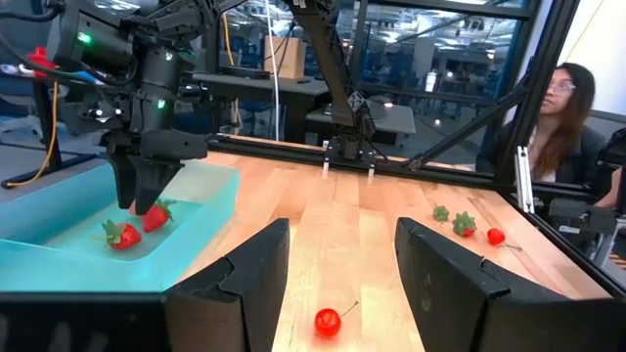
[request] Tell me the distance from the camera to the spot at pixel (x=325, y=133). Report lengths in cm. Digits only.
[reply] 112
[request] Tell me the distance from the camera to the spot at pixel (x=11, y=188). Report lengths in cm. Digits only.
[reply] 247
[request] Tell me the distance from the camera to the spot at pixel (x=509, y=53). Report lengths in cm. Digits only.
[reply] 320
[request] Tell me the distance from the camera to the spot at pixel (x=588, y=53). Report lengths in cm. Digits only.
[reply] 198
[request] Tell me the distance from the camera to the spot at pixel (x=19, y=116). Report lengths in cm. Digits only.
[reply] 351
[request] Tell me the distance from the camera to the spot at pixel (x=509, y=64). Report lengths in cm. Digits only.
[reply] 323
[request] Find the depth of the spot at pixel (x=488, y=75). Report lengths in cm. Digits only.
[reply] 331
[request] Calculate the distance from the spot at pixel (x=325, y=133) to the spot at pixel (x=509, y=64). Report lengths in cm. Digits only.
[reply] 306
